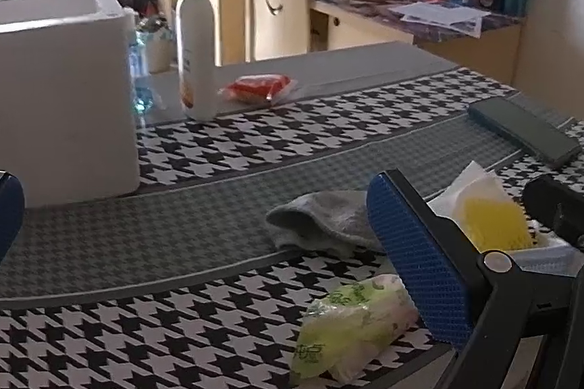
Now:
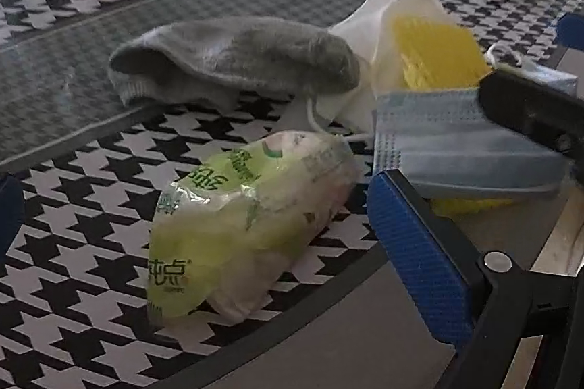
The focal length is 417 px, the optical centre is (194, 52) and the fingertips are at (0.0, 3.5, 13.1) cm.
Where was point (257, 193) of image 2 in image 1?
[369, 308]
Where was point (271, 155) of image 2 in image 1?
[376, 288]
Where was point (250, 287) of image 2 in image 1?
[356, 363]
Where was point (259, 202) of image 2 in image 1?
[370, 313]
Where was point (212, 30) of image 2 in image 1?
[340, 201]
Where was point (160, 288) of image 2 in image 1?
[302, 361]
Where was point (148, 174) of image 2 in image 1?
[291, 295]
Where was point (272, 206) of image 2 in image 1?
[376, 316]
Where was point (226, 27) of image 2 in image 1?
[350, 200]
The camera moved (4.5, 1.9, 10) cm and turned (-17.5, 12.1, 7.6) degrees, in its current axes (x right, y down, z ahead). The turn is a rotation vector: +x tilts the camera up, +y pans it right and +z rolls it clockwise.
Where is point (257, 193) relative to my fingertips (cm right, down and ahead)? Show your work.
In image 1: (369, 308)
Lens distortion: too large to triangulate
Estimated depth: about 13.3 cm
Right of the camera: about 2.1 cm
Down from the camera: about 4.7 cm
Offset = (right, down, depth) - fingertips = (2.1, 4.7, 13.3) - (0.0, 3.5, 13.1) = (2.1, 1.2, 0.2) cm
If I closed now, would that point be between the fingertips? maybe
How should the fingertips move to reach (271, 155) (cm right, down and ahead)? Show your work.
In image 1: (376, 288)
Lens distortion: too large to triangulate
Estimated depth: about 15.5 cm
Right of the camera: about 3.0 cm
Down from the camera: about 4.0 cm
Offset = (right, down, depth) - fingertips = (3.0, 4.0, 15.5) - (0.0, 3.5, 13.1) = (3.0, 0.5, 2.4) cm
If I closed now, would that point be between the fingertips? no
